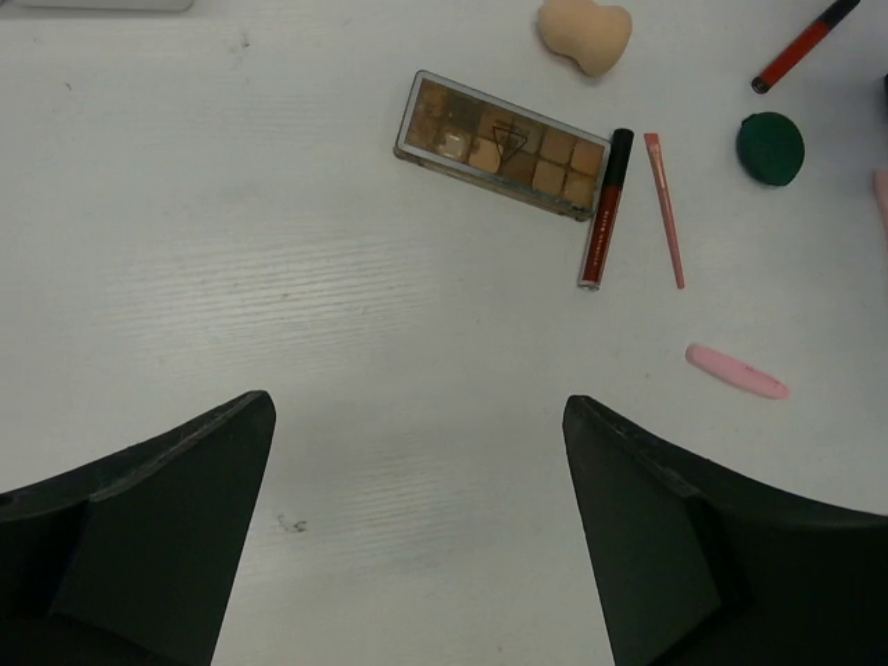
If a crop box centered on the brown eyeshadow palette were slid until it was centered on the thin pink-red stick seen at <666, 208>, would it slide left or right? Right
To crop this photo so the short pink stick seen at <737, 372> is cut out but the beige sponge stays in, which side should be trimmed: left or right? Right
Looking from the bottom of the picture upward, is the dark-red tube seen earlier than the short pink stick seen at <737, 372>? No
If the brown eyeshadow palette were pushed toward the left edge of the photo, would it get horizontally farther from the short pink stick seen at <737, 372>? Yes
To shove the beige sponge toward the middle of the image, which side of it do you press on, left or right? Right
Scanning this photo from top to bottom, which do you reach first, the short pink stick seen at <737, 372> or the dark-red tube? The dark-red tube
